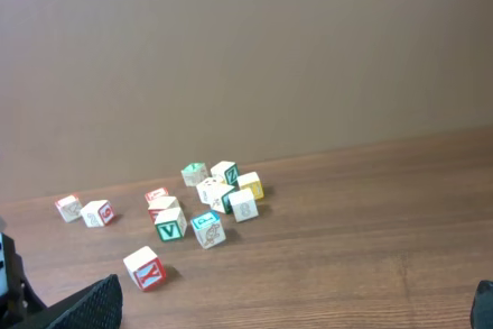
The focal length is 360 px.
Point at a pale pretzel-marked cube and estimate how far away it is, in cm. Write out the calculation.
Location: (241, 198)
Endpoints: (239, 191), (247, 218)
Size in pixels = √((247 − 239)² + (218 − 191)²) = 28 px
Real size ≈ 3.7 cm
Depth = focal length × real size / size in pixels = 360 × 3.7 / 28 = 47.6 cm
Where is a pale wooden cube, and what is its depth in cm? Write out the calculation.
Location: (145, 266)
Endpoints: (137, 252), (154, 287)
Size in pixels = √((154 − 137)² + (287 − 252)²) = 39 px
Real size ≈ 4.3 cm
Depth = focal length × real size / size in pixels = 360 × 4.3 / 39 = 39.7 cm
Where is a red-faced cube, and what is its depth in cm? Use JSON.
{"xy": [96, 211], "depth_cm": 53.1}
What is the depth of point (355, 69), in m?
0.575
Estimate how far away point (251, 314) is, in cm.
33.3
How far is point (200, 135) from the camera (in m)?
0.637
